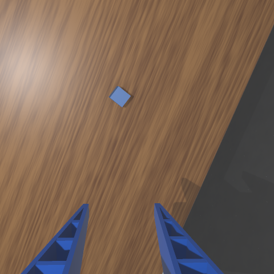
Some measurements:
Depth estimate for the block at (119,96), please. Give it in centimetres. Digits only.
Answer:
37.7
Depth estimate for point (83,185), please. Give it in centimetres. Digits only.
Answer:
40.9
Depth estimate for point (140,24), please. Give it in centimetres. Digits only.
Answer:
38.3
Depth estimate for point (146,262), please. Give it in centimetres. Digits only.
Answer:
45.4
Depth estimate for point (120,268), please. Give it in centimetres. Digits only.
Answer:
44.6
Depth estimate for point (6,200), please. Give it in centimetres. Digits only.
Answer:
39.2
